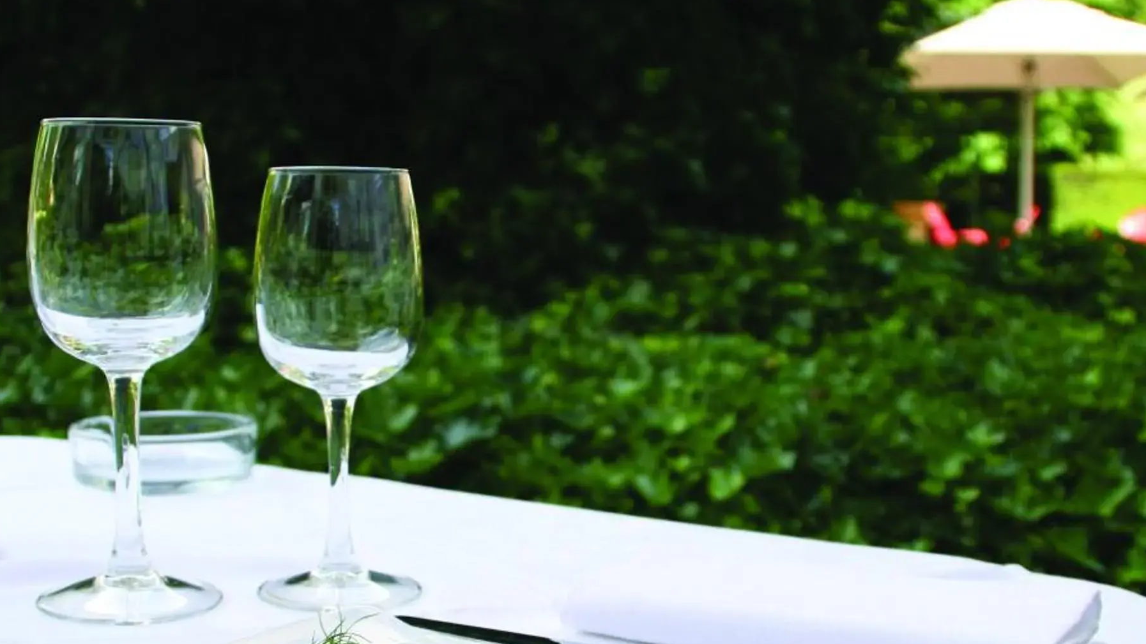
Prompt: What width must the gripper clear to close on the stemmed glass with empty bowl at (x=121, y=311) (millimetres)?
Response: ~62mm.

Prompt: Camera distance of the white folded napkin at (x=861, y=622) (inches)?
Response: ~33.6in.

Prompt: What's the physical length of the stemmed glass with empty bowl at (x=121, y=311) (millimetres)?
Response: ~185mm.

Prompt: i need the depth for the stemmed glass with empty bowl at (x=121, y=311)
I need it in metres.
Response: ~0.907m.

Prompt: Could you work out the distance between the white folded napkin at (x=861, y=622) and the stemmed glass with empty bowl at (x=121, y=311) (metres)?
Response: ~0.293m.

